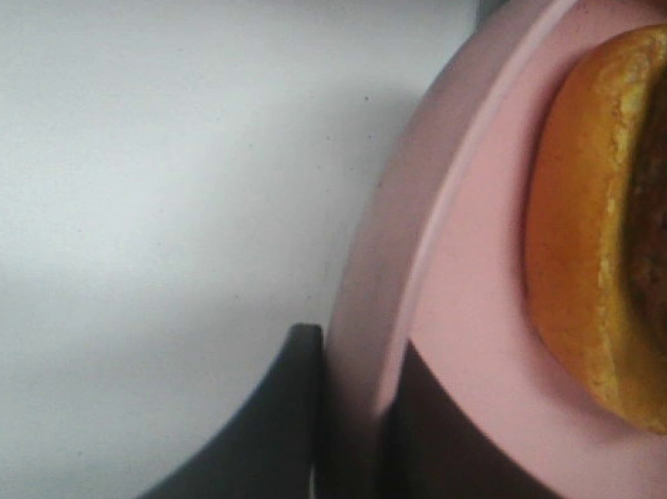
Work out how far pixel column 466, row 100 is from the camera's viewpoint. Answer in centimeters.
9.7 centimeters.
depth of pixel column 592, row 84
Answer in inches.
5.3 inches.
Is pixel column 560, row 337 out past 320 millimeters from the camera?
No.
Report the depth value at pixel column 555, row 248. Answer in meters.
0.140 meters.
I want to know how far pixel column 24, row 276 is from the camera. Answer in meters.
0.176 meters.
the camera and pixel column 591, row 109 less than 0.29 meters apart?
Yes.
